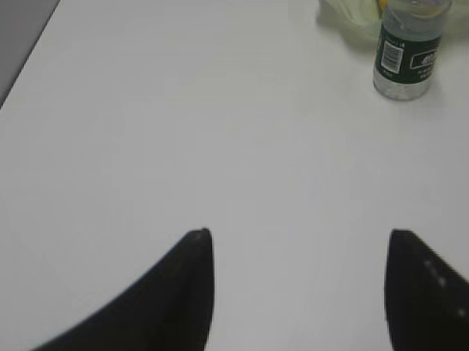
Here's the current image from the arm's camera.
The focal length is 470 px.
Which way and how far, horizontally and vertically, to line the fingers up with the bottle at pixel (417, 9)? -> Shift 4.2 inches right and 1.3 inches up.
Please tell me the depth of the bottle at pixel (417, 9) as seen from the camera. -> 16.2 inches, roughly.
